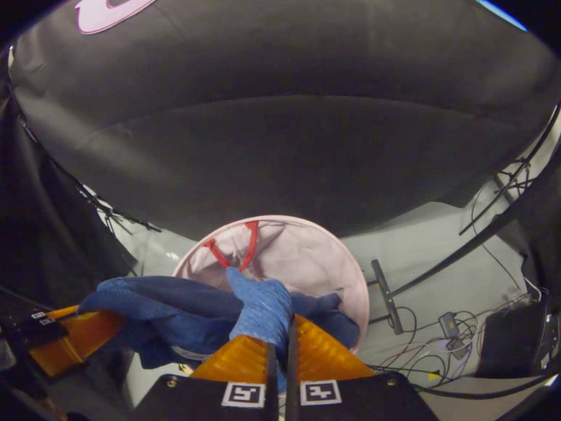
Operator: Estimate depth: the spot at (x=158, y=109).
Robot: 38.4 centimetres
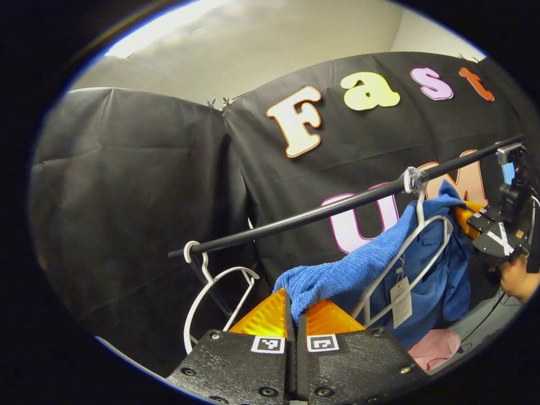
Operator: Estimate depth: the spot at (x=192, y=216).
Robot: 52.2 centimetres
